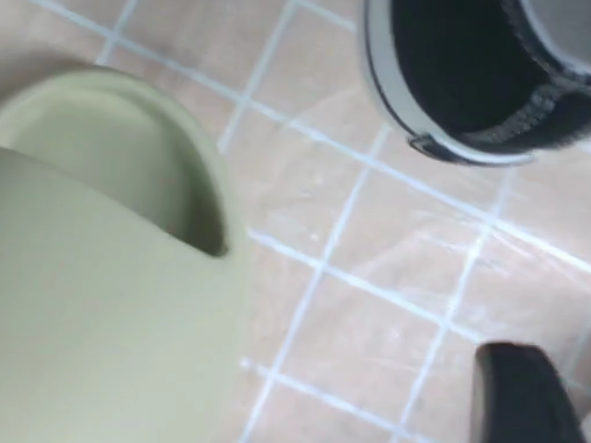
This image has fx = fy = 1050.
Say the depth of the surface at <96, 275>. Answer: Estimated at 11.1 in.
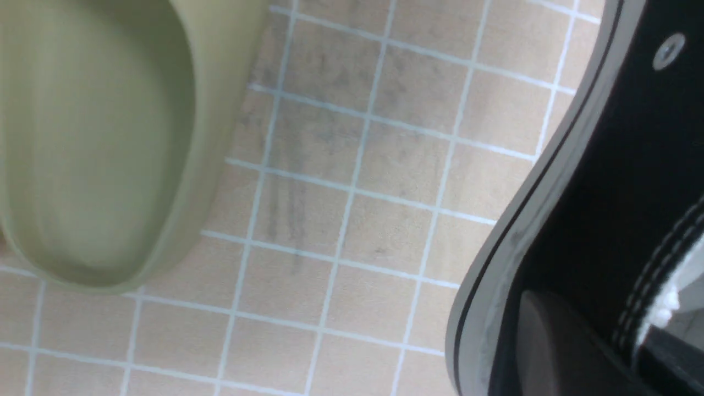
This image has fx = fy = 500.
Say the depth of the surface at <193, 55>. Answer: Estimated at 7.7 in.
